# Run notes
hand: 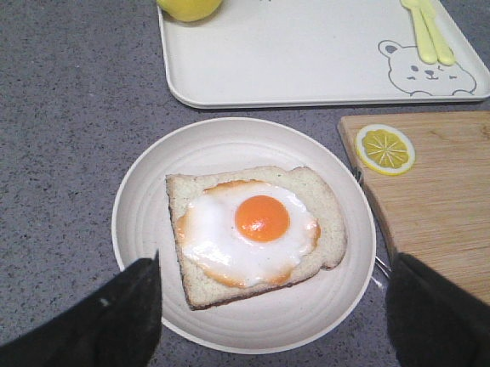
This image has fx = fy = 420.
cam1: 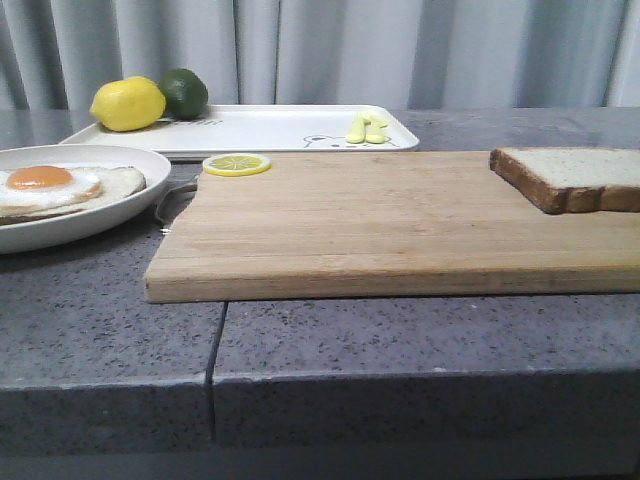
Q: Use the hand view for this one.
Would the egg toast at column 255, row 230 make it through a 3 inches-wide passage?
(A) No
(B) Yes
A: A
